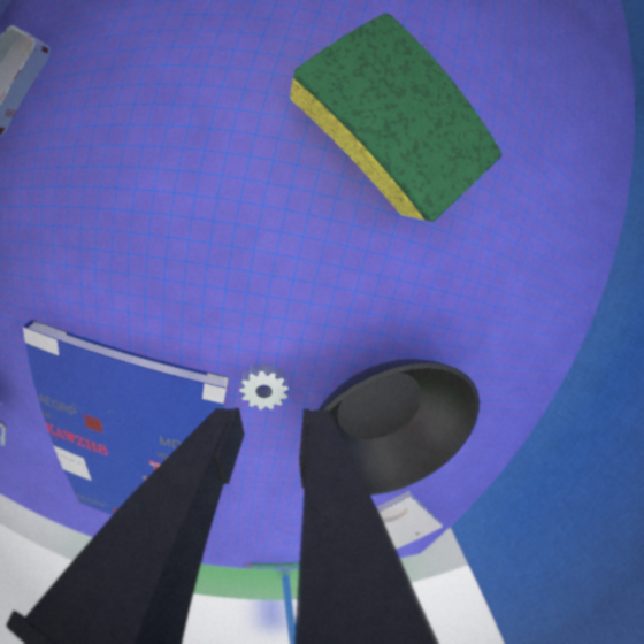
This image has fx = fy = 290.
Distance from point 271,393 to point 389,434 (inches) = 3.9
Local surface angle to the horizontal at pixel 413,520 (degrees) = 0
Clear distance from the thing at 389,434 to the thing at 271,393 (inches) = 0.8
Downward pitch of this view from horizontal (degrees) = 64
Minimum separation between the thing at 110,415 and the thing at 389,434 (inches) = 2.0
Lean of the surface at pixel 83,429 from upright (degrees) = 90
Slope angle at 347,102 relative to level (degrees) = 0
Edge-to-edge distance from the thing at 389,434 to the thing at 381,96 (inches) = 2.7
